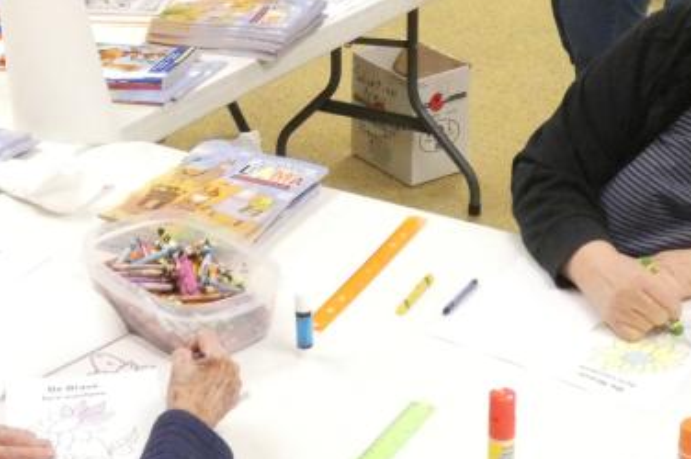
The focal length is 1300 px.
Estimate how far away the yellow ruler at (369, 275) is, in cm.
161.4
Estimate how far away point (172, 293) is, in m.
1.457
